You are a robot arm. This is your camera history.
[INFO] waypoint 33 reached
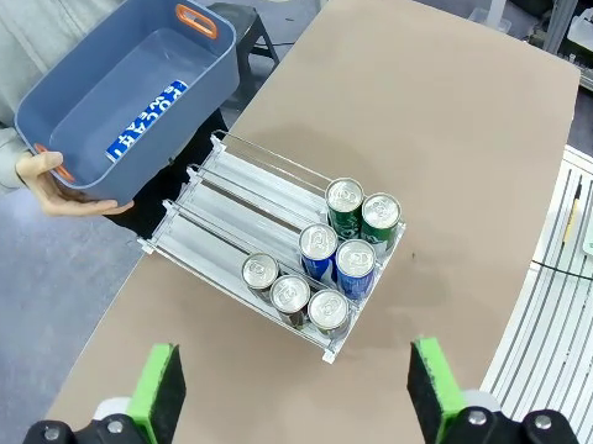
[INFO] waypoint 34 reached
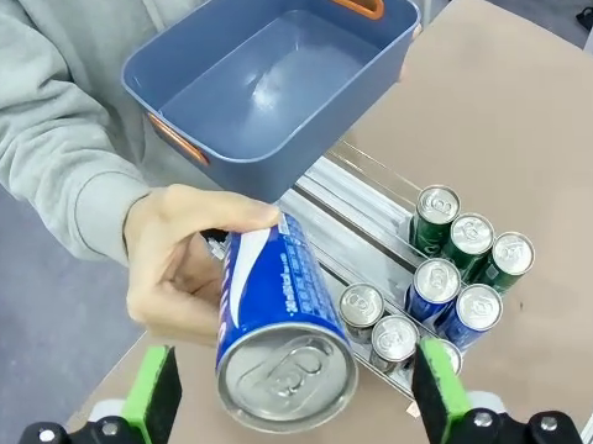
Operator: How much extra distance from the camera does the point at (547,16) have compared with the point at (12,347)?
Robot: It's 41.5 centimeters farther away.
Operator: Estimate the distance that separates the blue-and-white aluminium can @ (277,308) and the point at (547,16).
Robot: Close to 259.4 centimeters.
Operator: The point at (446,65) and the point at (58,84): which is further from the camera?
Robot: the point at (446,65)
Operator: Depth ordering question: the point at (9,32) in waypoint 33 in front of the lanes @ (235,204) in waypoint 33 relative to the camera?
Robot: Yes
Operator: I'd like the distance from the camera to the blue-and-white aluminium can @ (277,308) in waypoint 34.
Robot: 16.7 centimeters, roughly.
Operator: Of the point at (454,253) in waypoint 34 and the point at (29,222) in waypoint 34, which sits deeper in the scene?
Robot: The point at (29,222) in waypoint 34 lies farther out.
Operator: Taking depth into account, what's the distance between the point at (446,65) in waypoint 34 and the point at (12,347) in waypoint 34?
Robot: 190.6 centimeters or so.
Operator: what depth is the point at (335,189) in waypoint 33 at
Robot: About 60.2 centimeters from the camera.
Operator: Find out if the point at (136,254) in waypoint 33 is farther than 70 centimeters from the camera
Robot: Yes
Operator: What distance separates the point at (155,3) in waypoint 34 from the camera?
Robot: That's 43.6 centimeters.
